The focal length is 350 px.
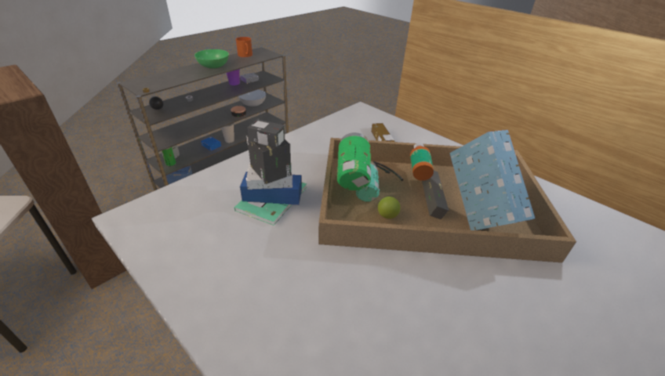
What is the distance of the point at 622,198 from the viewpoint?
1.286 m

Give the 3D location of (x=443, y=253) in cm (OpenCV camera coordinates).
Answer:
(27.3, 16.1, 87.4)

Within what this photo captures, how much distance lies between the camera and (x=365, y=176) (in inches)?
36.28

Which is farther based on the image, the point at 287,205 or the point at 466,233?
the point at 287,205

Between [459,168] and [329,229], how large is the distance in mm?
389

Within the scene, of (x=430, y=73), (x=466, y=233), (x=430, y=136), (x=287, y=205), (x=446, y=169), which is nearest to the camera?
(x=466, y=233)

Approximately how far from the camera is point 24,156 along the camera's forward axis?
3.984 feet

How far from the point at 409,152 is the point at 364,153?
0.260m

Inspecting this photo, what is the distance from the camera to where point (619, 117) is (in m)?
1.189

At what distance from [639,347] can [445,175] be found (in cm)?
60.9

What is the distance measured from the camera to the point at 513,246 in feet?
2.767

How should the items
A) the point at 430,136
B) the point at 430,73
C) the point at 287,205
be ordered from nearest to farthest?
the point at 287,205, the point at 430,136, the point at 430,73

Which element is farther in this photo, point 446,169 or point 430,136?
point 430,136

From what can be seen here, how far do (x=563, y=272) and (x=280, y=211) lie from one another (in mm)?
712

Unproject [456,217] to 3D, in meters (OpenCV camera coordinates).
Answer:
(0.341, 0.081, 0.978)

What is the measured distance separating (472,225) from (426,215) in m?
0.121

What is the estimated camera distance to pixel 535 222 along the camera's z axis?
3.195 feet

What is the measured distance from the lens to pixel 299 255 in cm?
85.3

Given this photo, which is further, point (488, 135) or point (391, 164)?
point (391, 164)

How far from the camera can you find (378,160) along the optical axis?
118.0 centimetres

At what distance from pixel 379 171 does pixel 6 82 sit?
4.339 ft

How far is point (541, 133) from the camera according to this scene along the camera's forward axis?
138.4 centimetres

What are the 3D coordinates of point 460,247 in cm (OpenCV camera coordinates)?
(31.0, 14.5, 85.8)
